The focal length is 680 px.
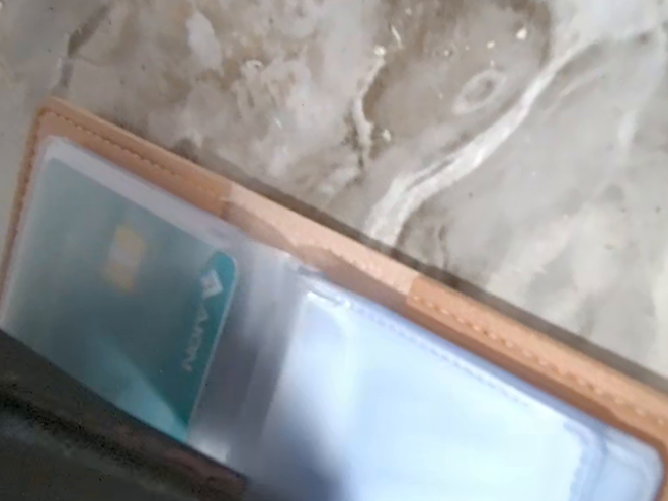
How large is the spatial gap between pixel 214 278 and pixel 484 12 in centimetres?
6.4

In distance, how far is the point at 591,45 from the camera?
98 millimetres

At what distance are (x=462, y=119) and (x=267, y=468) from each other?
0.066m

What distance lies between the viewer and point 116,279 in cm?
14.3

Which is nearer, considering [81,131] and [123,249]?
[123,249]

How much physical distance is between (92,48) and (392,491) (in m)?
0.118

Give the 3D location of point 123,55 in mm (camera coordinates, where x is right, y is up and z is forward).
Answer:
(-43, 39, 163)

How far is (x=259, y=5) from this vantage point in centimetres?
13.9

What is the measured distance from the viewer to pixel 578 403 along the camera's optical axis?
0.303ft

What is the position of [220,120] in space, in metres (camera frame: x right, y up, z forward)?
(-0.021, 0.024, 0.144)

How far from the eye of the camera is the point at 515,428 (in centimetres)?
9.6

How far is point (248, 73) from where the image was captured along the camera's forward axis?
0.460 feet

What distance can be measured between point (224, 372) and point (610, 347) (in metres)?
0.069

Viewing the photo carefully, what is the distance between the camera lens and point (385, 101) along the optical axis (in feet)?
0.394

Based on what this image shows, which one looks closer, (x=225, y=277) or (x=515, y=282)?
(x=515, y=282)

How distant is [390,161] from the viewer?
11.8 centimetres

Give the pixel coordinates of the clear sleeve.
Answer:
[448,477]

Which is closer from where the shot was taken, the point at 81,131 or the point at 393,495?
the point at 393,495
